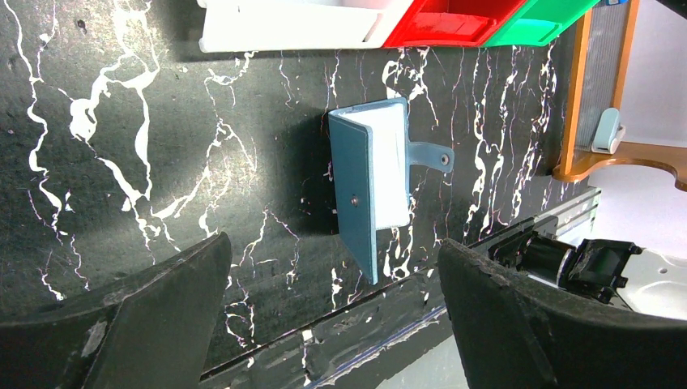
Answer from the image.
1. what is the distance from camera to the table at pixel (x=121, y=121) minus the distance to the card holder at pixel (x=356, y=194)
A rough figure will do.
-60 mm
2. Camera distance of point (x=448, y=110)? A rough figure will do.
349 mm
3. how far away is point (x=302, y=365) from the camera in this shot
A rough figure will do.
318 mm
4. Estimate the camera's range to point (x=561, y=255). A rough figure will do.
480 mm
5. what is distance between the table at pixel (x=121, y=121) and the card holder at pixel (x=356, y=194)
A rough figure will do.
147 mm
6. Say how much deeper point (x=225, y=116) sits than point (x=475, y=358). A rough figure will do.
109 mm
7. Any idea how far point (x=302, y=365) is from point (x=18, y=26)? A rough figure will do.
303 mm
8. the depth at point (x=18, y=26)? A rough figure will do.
153 mm
